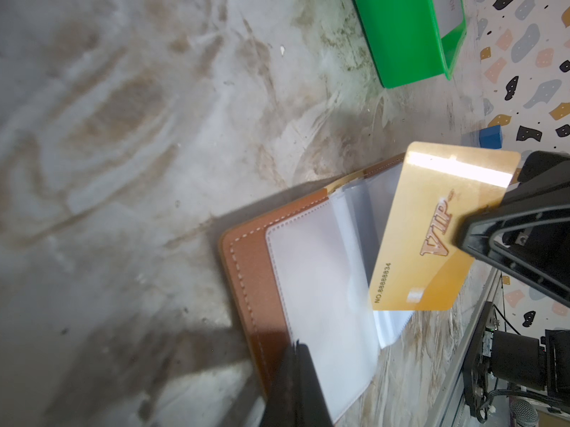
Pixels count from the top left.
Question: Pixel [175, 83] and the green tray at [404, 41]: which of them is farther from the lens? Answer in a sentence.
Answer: The green tray at [404, 41] is farther.

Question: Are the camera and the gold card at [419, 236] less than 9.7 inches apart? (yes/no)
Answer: Yes

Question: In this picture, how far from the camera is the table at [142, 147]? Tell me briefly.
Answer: 2.8 inches or so.

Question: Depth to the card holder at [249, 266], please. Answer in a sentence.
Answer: Its depth is about 3.4 inches.

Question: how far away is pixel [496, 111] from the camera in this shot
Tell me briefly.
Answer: Depth: 21.2 inches.

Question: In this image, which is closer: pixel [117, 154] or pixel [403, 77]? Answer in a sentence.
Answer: Pixel [117, 154] is nearer.

